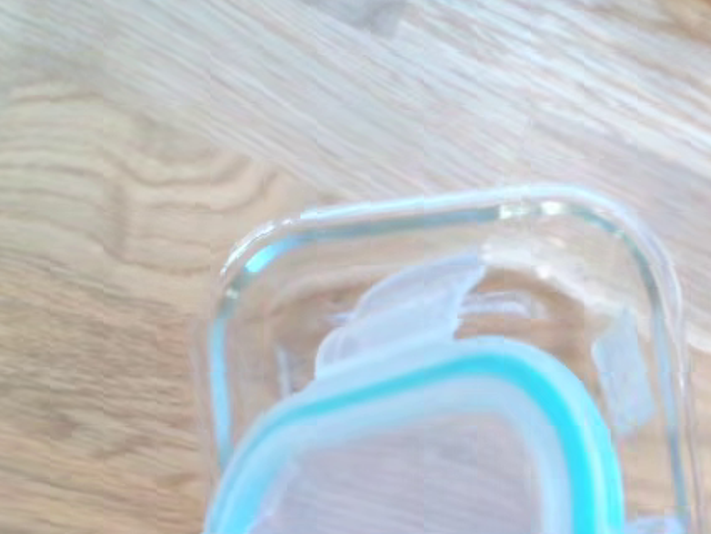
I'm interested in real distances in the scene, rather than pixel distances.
The Euclidean distance from the point at (544, 177) to the point at (504, 251) measures 27mm.
The point at (122, 359) appears at a camera distance of 310mm.
The distance between the camera and the point at (121, 366) comes out to 310mm.
From the viewpoint of this photo, the point at (544, 177) is 315mm away.
The actual distance between the point at (151, 82) and the point at (122, 359) is close to 85mm.
From the lens, the point at (242, 120) is about 315mm away.
The segment joining the point at (302, 523) and the point at (242, 120) has a length of 126mm.
